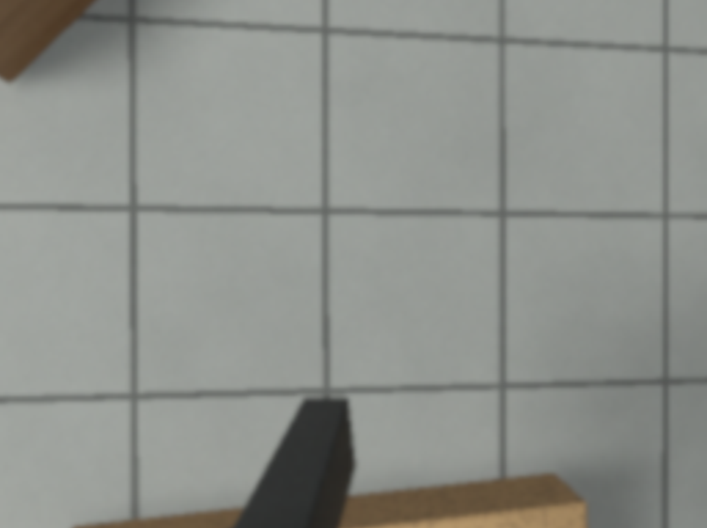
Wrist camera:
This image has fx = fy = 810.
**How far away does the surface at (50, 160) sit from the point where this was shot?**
7.5 inches

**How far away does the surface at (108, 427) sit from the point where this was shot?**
7.5 inches

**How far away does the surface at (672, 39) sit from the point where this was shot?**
7.5 inches

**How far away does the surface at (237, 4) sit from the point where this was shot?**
7.5 inches

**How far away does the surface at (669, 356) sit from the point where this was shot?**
7.5 inches

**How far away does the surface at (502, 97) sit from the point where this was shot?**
7.5 inches

